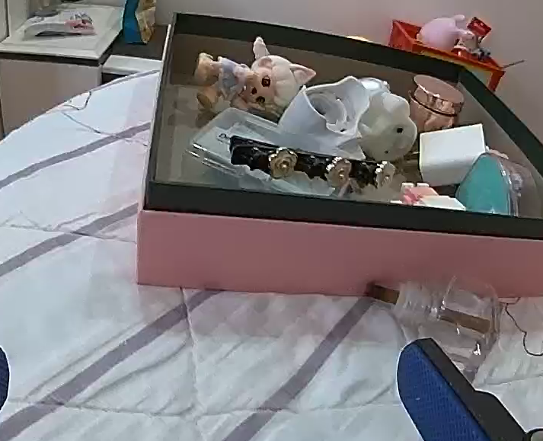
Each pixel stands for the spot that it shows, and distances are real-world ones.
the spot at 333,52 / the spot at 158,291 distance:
27.6 centimeters.
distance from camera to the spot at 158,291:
21.4 centimeters.
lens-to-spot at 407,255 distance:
22.5 centimeters.
